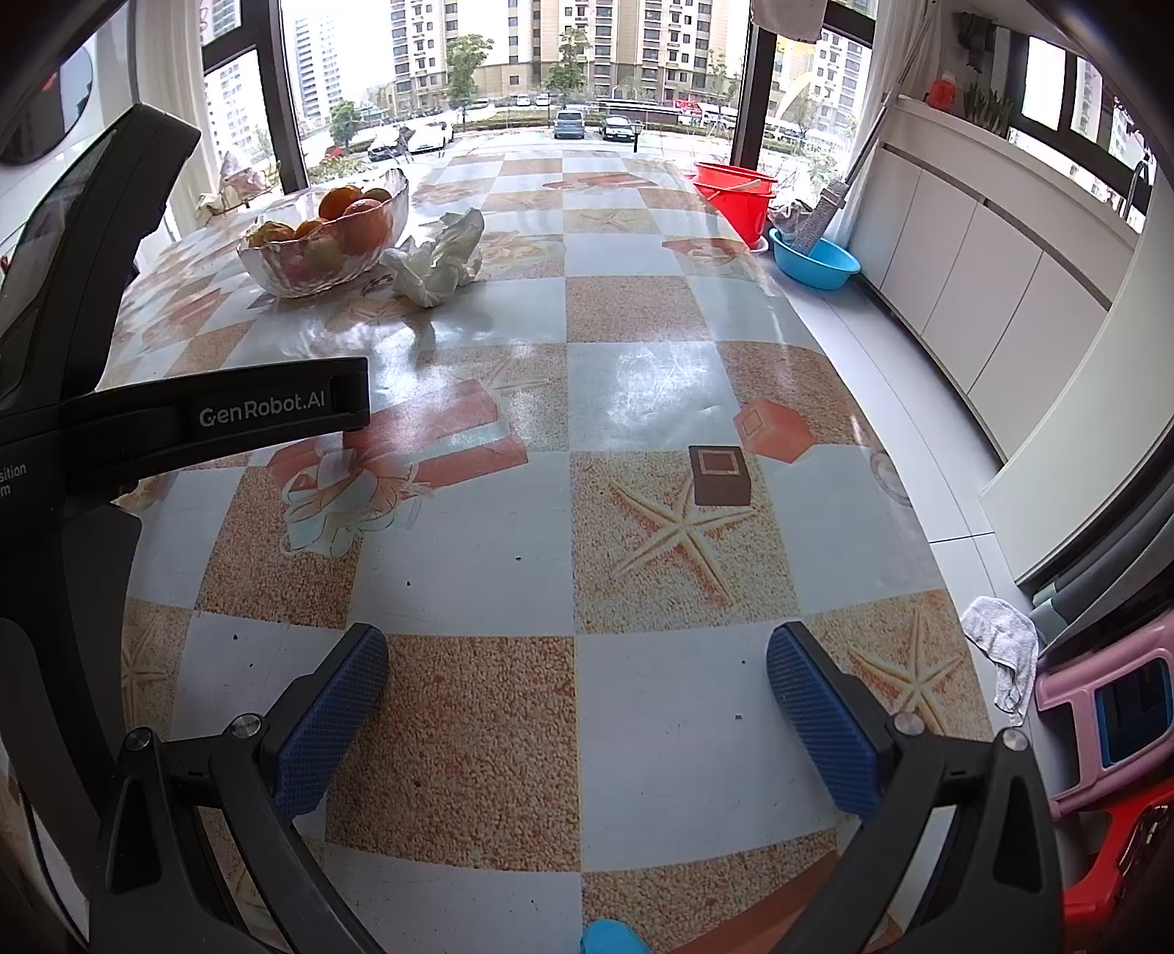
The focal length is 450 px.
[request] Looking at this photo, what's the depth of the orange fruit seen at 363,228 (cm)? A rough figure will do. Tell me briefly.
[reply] Looks like 20 centimeters.
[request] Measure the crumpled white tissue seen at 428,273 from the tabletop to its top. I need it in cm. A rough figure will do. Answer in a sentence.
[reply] Its top is 4 centimeters up.
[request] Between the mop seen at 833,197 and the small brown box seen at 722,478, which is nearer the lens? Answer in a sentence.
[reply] That would be the small brown box.
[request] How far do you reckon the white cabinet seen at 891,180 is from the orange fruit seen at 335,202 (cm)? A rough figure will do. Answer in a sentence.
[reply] They're about 172 centimeters apart.
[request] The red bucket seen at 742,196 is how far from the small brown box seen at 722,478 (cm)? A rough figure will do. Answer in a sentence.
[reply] I get 148 centimeters.
